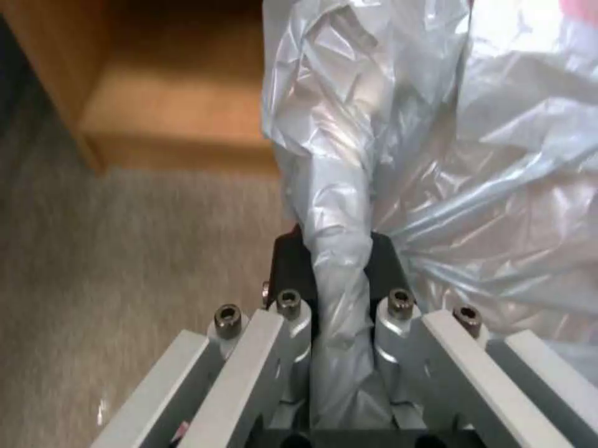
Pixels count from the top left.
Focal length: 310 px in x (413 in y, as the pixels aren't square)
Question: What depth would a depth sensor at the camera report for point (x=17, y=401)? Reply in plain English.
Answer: It's 31.4 cm away.

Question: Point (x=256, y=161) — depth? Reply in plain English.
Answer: 42.0 cm, roughly.

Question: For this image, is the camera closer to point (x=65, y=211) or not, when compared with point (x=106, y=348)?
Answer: no

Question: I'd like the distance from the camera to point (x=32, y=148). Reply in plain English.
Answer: Estimated at 42.1 cm.

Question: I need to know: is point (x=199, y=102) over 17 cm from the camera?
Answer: yes

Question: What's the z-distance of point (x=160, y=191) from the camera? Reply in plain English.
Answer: Looks like 42.0 cm.

